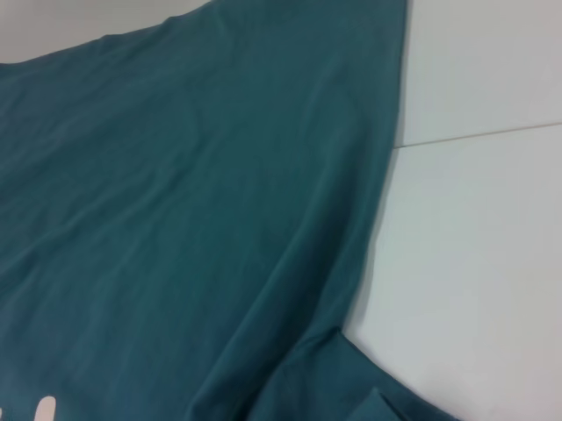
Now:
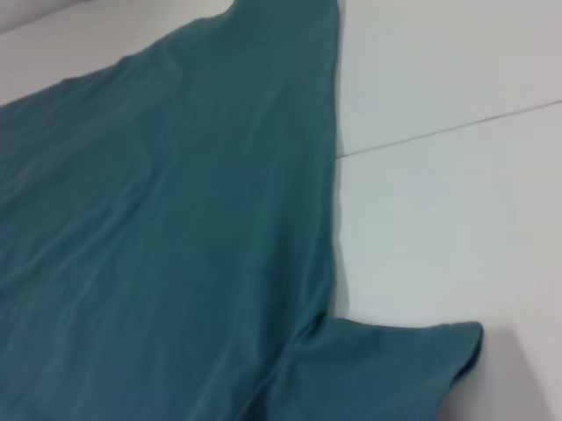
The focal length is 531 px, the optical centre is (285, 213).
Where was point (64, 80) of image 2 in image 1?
[106, 36]
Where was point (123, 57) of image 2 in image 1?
[170, 17]
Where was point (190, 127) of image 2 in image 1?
[238, 99]
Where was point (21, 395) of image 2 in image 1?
[53, 363]
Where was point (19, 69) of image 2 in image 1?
[59, 21]
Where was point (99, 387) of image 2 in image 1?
[137, 365]
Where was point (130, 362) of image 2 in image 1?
[171, 342]
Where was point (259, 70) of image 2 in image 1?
[315, 45]
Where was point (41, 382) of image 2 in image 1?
[75, 353]
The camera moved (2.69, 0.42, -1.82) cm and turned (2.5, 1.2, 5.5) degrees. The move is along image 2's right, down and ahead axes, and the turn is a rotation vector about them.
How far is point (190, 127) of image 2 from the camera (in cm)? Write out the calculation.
Same point in image 1: (238, 99)
Lens distortion: small
Corrected for the turn = (238, 99) rotated by (-2.5, -1.2, -5.5) degrees = (218, 128)
Shift in x = 218 − 190 = 28 px
Pixels from centre = 218 − 285 = -67 px
Depth = (focal length × move right − pixels from centre × move ahead) ÷ shift = (531 × 2.69 − (-67) × (-1.82)) ÷ 28 = (1428.39 − 121.94) ÷ 28 = 1306.45 ÷ 28 = 46.7 cm
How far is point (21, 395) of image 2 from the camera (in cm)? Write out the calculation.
Same point in image 1: (53, 363)
Lens distortion: small
Corrected for the turn = (53, 363) rotated by (-2.5, -1.2, -5.5) degrees = (53, 413)
Shift in x = 53 − 21 = 32 px
Pixels from centre = 53 − 285 = -232 px
Depth = (focal length × move right − pixels from centre × move ahead) ÷ shift = (531 × 2.69 − (-232) × (-1.82)) ÷ 32 = (1428.39 − 422.24) ÷ 32 = 1006.15 ÷ 32 = 31.4 cm
